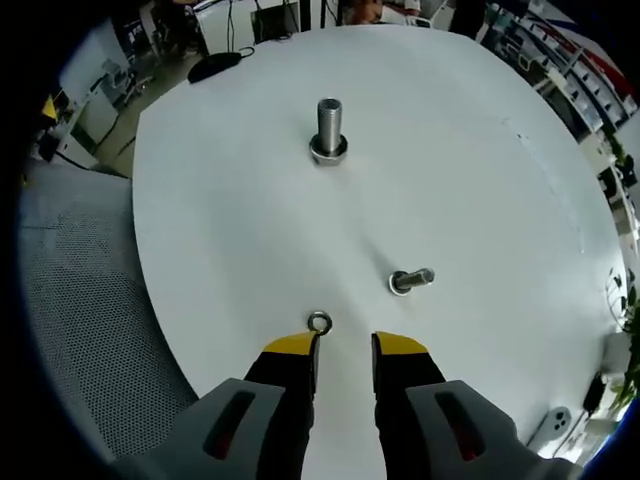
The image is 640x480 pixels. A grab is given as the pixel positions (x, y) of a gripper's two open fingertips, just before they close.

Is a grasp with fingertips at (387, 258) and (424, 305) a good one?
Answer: Yes

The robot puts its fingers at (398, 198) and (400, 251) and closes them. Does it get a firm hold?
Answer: No

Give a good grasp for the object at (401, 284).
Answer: [[404, 252], [411, 310]]

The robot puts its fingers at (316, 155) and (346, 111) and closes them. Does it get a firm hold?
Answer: Yes

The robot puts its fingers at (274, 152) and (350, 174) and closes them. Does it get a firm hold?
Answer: No

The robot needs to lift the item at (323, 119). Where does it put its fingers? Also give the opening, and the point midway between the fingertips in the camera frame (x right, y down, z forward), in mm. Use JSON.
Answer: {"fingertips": [[298, 132], [361, 130]], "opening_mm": 54, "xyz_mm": [-4, -95, 164]}

